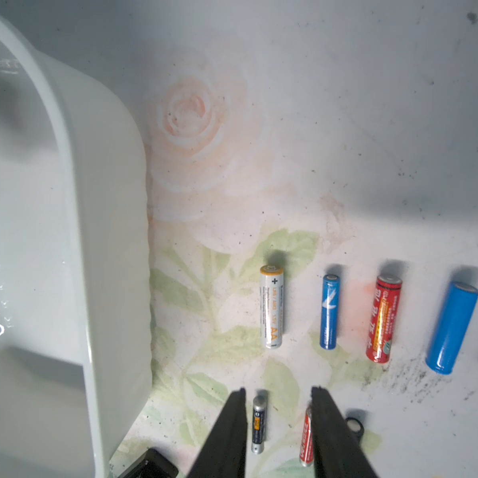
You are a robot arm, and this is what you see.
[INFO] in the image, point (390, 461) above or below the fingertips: below
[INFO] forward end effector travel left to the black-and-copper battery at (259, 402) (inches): 2.5
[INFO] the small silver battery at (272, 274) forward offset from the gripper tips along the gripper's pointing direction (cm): 7.1
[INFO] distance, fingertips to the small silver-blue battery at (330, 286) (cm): 7.5
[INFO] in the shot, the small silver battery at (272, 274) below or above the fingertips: above
